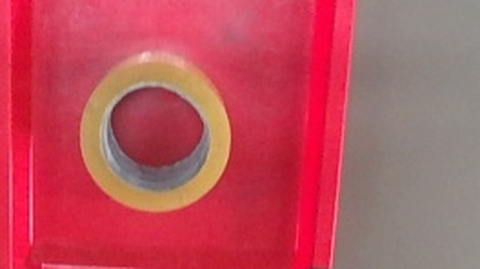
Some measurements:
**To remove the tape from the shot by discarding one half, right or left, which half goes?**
Left.

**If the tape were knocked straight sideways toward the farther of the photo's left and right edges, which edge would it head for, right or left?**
Right.

